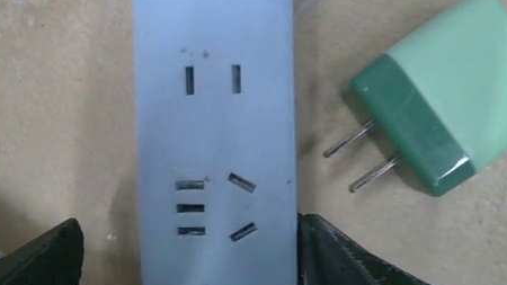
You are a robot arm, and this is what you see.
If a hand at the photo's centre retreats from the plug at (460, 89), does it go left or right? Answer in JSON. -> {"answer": "left"}
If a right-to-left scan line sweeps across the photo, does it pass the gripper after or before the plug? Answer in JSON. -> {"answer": "after"}
